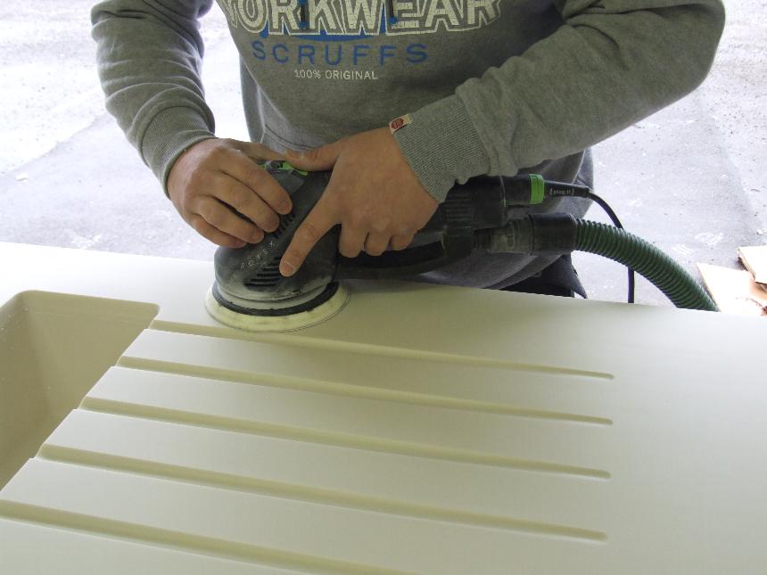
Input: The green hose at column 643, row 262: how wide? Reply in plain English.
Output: A gripper closing on the green hose at column 643, row 262 needs an opening of about 3 cm.
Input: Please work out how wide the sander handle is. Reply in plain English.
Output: For the sander handle, the width is 5 cm.
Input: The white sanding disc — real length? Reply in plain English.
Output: Tip to tip, the white sanding disc measures about 14 cm.
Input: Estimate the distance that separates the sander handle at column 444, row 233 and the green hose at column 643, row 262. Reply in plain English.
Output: The estimated distance from the green hose at column 643, row 262 to the sander handle at column 444, row 233 is 22 cm.
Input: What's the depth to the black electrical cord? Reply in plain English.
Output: The photo places the black electrical cord at a depth of 134 cm.
